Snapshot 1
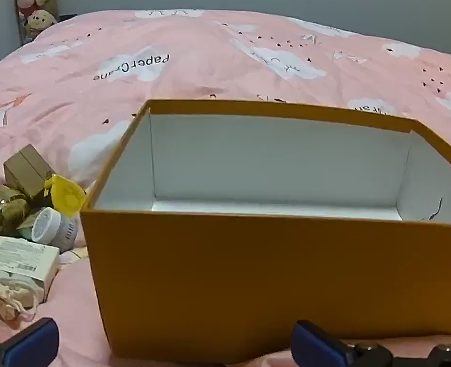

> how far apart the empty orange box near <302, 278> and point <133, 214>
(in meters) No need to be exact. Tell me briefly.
approx 0.10 metres
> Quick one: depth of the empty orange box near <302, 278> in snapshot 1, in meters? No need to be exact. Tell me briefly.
Estimated at 0.19 metres.
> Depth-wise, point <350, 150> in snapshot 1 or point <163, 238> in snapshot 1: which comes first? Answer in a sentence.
I'd say point <163, 238> in snapshot 1.
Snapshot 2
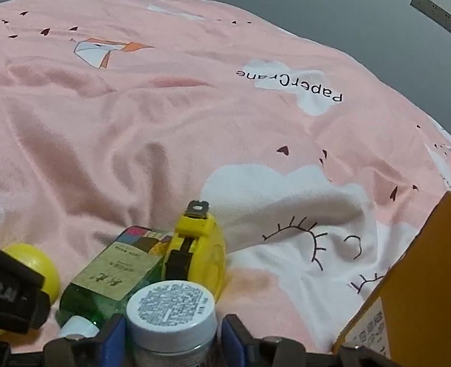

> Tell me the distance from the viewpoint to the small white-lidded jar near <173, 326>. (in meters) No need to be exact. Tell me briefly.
0.12 metres, roughly.
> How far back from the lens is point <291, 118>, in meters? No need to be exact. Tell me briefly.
Looks like 0.48 metres.
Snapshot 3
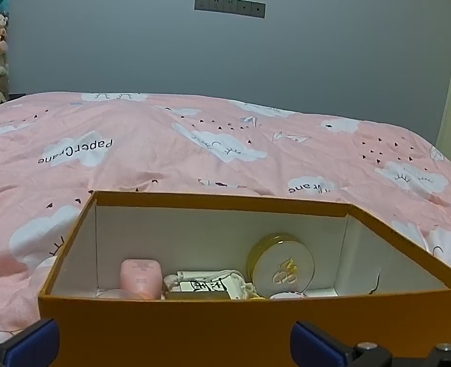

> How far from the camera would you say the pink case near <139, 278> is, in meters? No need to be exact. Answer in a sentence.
The camera is 0.34 metres from the pink case near <139, 278>.
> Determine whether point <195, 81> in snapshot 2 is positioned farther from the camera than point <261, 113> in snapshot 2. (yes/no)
yes
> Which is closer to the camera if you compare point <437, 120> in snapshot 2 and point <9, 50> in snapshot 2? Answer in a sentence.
I'd say point <9, 50> in snapshot 2.
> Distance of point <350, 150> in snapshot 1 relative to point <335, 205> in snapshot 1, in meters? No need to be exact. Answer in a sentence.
They're about 0.07 metres apart.
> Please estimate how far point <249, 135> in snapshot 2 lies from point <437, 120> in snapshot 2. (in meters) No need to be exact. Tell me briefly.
Best guess: 2.03 metres.
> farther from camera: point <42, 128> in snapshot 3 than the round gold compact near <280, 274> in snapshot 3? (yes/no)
yes
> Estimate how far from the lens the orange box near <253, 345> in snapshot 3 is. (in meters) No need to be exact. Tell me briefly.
0.17 metres, roughly.
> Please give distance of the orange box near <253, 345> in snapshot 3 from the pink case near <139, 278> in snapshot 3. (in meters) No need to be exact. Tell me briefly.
Estimated: 0.20 metres.
